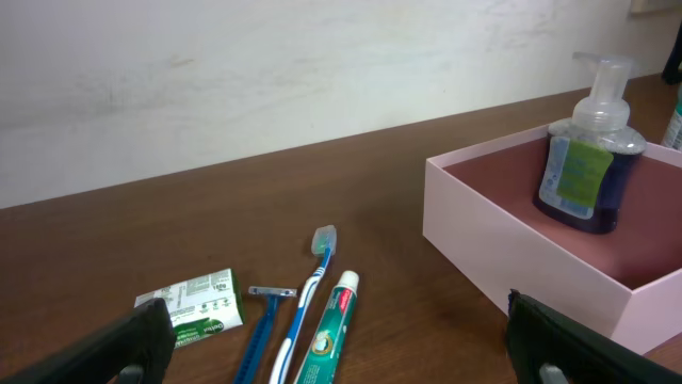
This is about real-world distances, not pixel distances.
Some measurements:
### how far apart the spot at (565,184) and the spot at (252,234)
13.8 in

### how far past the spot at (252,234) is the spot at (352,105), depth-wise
8.1 in

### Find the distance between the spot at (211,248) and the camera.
15.8 in

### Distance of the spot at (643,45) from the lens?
29.6 in

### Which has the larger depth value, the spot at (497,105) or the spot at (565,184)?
The spot at (497,105)

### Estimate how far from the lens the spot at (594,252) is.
13.2 in

